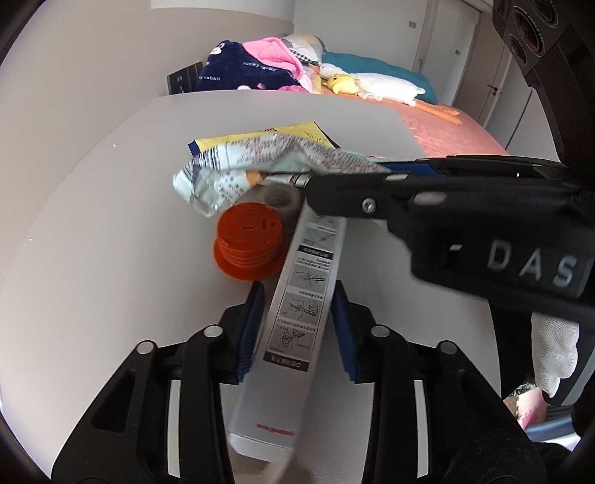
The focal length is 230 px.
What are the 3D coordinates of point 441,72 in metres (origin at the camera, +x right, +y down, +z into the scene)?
(2.513, -2.892, 2.666)

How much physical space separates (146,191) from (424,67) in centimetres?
446.8

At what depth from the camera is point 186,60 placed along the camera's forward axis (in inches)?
15.89

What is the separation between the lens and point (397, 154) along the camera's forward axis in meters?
0.247

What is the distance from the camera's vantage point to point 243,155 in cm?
10.6

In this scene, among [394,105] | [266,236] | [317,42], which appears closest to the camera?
[266,236]

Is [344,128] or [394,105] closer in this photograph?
[344,128]

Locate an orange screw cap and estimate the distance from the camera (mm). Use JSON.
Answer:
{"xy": [247, 242], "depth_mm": 112}

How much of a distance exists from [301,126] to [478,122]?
2.971 meters

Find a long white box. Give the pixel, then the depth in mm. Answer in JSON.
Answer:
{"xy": [298, 297], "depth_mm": 102}

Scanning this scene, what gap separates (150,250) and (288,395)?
131 mm

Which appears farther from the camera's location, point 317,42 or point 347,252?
point 317,42

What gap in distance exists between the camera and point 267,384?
3.04 inches

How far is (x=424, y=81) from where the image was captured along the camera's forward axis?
1.410m

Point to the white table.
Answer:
(92,223)

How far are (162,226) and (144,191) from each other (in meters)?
0.057

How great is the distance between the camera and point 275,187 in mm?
146

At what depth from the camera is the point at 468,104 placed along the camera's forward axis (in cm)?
202.5

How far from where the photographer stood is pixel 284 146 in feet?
0.338

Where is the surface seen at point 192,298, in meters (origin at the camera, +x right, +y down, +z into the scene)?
(-0.063, 0.036, 0.123)

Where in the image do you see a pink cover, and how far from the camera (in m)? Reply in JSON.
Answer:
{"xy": [446, 130], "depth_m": 1.119}
